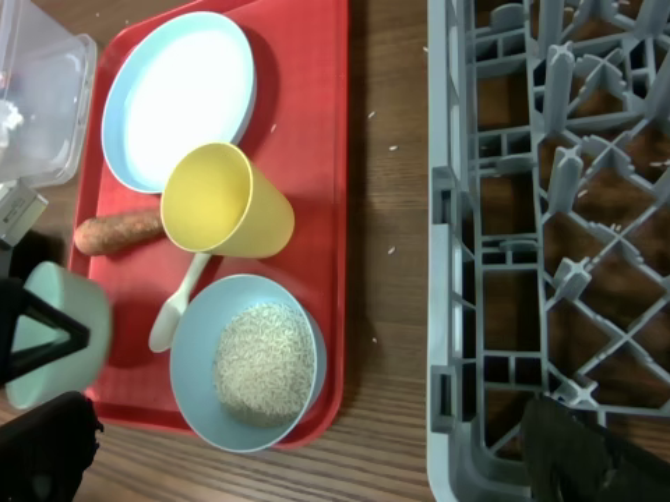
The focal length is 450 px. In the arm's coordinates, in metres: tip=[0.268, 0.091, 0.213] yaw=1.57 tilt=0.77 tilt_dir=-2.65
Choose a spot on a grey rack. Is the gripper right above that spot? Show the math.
Grey rack: at (475, 53)
Going straight down, the gripper lands at: (420, 385)
Error right in the picture ≈ 0.033 m
Error up in the picture ≈ 0.217 m
Picture right, in the arm's axes = (cos(yaw), sin(yaw)) = (cos(1.57), sin(1.57)) = (0.001, 1.000)
Picture up, in the arm's axes = (-sin(yaw), cos(yaw)) = (-1.000, 0.001)
Move = error right × picture right + error up × picture up = 0.033 × (0.001, 1.000) + 0.217 × (-1.000, 0.001) = (-0.217, 0.033) m
New position = tip + move = (0.268, 0.091) + (-0.217, 0.033) = (0.051, 0.124) m
Distance to move = √((-0.217)² + 0.033²) = 0.219 m
Lined up (within 0.02 m)? 0.219 ≥ 0.02, so no
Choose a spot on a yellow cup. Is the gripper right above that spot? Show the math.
Yellow cup: at (228, 214)
Going straight down, the gripper lands at: (420, 385)
Error right in the picture ≈ -0.155 m
Error up in the picture ≈ 0.119 m
Picture right, in the arm's axes = (cos(yaw), sin(yaw)) = (cos(1.57), sin(1.57)) = (0.001, 1.000)
Picture up, in the arm's axes = (-sin(yaw), cos(yaw)) = (-1.000, 0.001)
Move = error right × picture right + error up × picture up = -0.155 × (0.001, 1.000) + 0.119 × (-1.000, 0.001) = (-0.119, -0.155) m
New position = tip + move = (0.268, 0.091) + (-0.119, -0.155) = (0.149, -0.064) m
Distance to move = √((-0.119)² + (-0.155)²) = 0.195 m
Lined up (within 0.02 m)? 0.195 ≥ 0.02, so no
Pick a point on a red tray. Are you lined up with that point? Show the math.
Red tray: at (292, 144)
Going straight down, the gripper lands at: (420, 385)
Error right in the picture ≈ -0.117 m
Error up in the picture ≈ 0.186 m
Picture right, in the arm's axes = (cos(yaw), sin(yaw)) = (cos(1.57), sin(1.57)) = (0.001, 1.000)
Picture up, in the arm's axes = (-sin(yaw), cos(yaw)) = (-1.000, 0.001)
Move = error right × picture right + error up × picture up = -0.117 × (0.001, 1.000) + 0.186 × (-1.000, 0.001) = (-0.186, -0.117) m
New position = tip + move = (0.268, 0.091) + (-0.186, -0.117) = (0.082, -0.026) m
Distance to move = √((-0.186)² + (-0.117)²) = 0.220 m
Lined up (within 0.02 m)? 0.220 ≥ 0.02, so no
